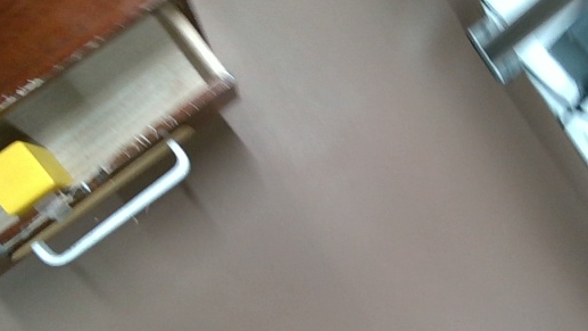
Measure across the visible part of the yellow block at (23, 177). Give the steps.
Physical span ≈ 5.4 cm
Endpoints: (3, 149), (39, 200)
Span in pixels = √((39 - 3)² + (200 - 149)²) = 62 px
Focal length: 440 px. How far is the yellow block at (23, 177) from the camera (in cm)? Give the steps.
Depth = focal length × physical span / span in pixels = 440 × 5.4 / 62 = 38.3 cm
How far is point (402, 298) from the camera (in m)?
0.61
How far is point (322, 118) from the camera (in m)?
0.60
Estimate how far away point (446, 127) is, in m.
0.62
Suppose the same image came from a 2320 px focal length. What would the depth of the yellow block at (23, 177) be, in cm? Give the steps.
Depth = focal length × physical span / span in pixels = 2320 × 5.4 / 62 = 202.1 cm
